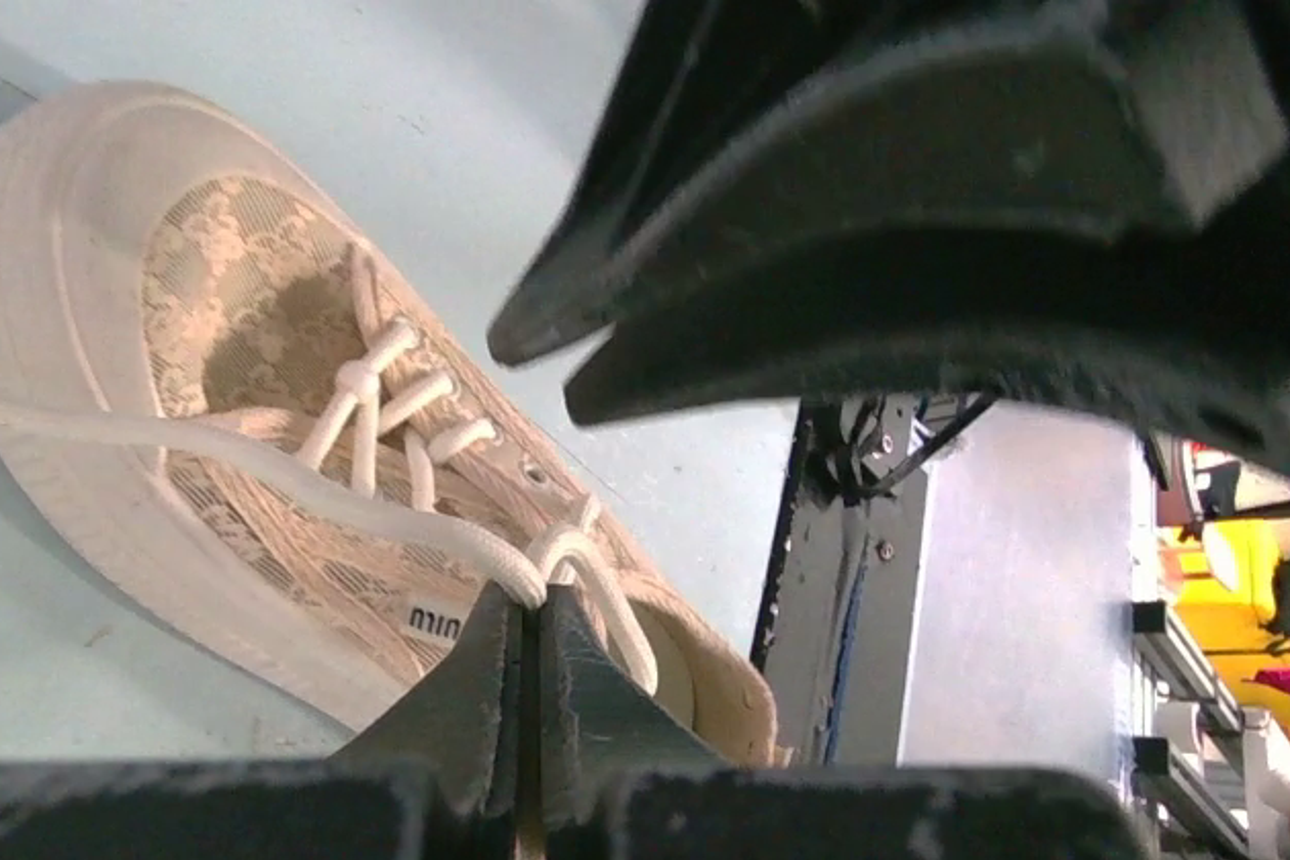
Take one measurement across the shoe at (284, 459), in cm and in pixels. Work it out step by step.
Actual span ≈ 9.8 cm
Endpoints: (150, 609), (423, 306)
Span in pixels = √((423 - 150)² + (609 - 306)²) = 408 px
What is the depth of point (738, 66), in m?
0.13
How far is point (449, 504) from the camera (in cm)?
20.6
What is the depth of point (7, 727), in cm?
19.1
